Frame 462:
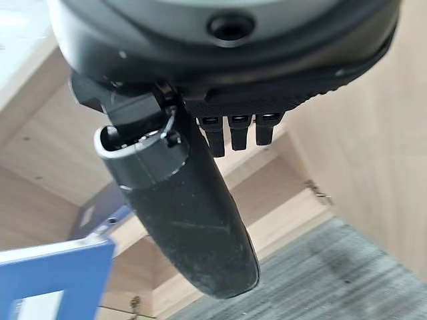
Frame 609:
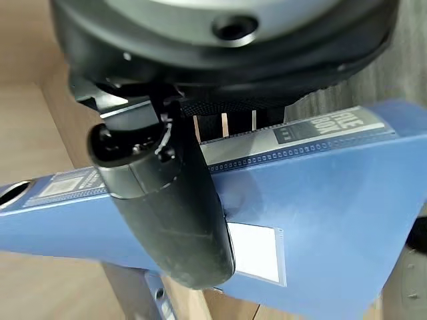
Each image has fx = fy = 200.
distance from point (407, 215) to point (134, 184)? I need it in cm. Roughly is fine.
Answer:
13 centimetres
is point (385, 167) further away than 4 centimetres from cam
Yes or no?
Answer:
Yes
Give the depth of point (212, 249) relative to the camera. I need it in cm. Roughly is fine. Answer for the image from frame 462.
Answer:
Its depth is about 9 centimetres.
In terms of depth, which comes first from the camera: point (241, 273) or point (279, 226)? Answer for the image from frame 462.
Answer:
point (241, 273)
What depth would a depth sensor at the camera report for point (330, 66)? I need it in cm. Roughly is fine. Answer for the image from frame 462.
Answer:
Roughly 5 centimetres from the viewpoint.
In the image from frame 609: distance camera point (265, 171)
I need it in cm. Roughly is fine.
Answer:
I'd say 10 centimetres.
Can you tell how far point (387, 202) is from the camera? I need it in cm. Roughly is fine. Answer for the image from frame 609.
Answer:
Looks like 10 centimetres.
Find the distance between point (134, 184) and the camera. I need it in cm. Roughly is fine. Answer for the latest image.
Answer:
Its depth is about 7 centimetres.
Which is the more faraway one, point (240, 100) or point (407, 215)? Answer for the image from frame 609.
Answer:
Point (407, 215) is more distant.
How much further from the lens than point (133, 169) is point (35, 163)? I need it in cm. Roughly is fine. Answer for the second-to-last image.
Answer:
Depth difference is 54 centimetres.
